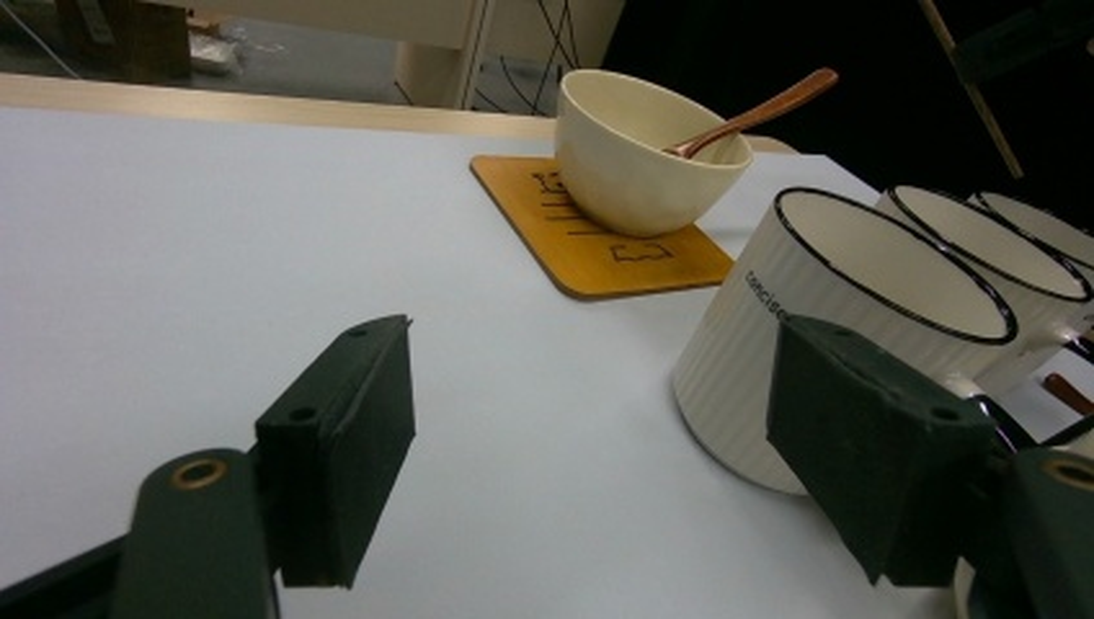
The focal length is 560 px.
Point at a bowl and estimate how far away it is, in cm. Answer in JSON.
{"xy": [643, 192], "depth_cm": 30.0}
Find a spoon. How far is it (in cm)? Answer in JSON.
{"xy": [821, 78], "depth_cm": 35.0}
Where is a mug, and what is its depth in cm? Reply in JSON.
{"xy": [924, 323], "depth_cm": 16.4}
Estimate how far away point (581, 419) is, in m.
0.224
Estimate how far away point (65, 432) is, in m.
0.159
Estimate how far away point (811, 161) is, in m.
0.612
